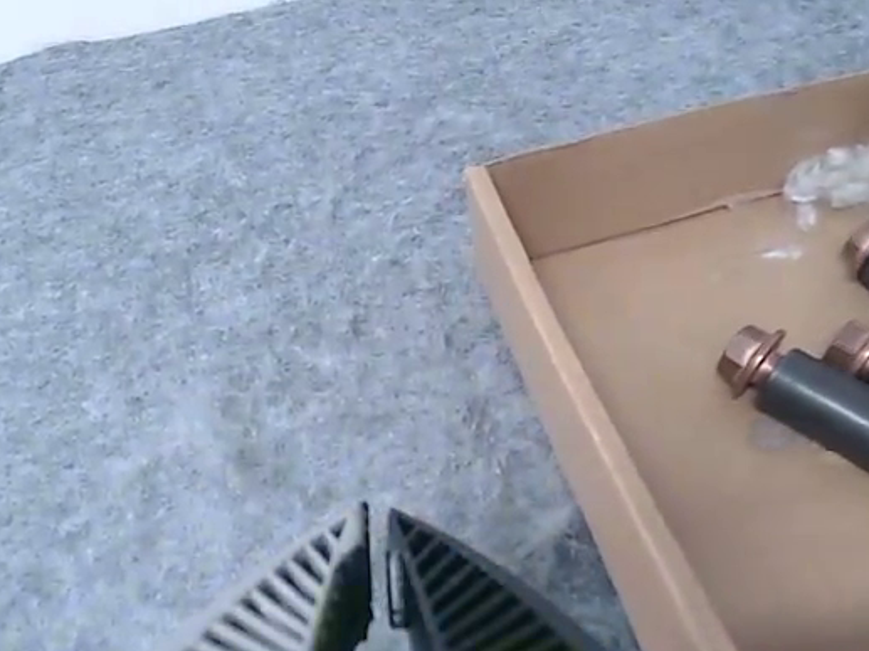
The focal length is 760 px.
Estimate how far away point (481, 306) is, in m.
0.28
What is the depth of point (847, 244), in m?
0.26
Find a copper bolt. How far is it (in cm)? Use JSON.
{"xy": [858, 350], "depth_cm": 21.4}
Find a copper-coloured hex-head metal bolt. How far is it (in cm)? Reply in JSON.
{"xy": [821, 401], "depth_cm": 20.8}
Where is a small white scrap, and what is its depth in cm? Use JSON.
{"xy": [842, 177], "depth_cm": 27.4}
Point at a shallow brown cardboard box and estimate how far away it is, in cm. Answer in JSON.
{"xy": [790, 581], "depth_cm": 20.1}
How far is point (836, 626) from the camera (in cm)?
19.3
